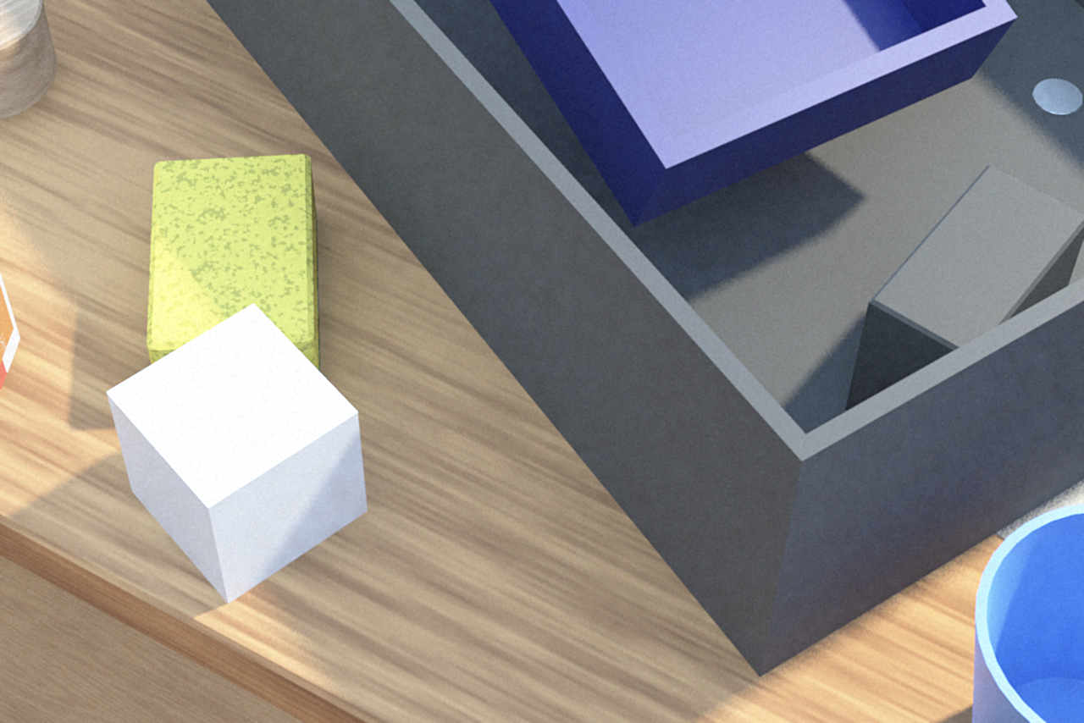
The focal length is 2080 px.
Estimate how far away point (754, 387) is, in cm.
57.8
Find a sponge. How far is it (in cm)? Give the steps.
Position in the image: (233, 249)
Edges: (150, 263), (317, 263)
Span in pixels = 317 - 150 = 167 px
Physical span: about 5.7 cm
Depth = focal length * physical span / span in pixels = 2080 * 5.7 / 167 = 71.0 cm
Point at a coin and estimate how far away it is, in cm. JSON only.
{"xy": [1057, 97], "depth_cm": 80.9}
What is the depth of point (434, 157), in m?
0.699
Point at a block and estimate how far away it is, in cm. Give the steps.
Position in the image: (240, 451)
Edges: (177, 349), (309, 549)
Span in pixels = sqrt((309 - 177)^2 + (549 - 349)^2) = 240 px
Physical span: about 7.9 cm
Depth = focal length * physical span / span in pixels = 2080 * 7.9 / 240 = 68.5 cm
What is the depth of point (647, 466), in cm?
66.0
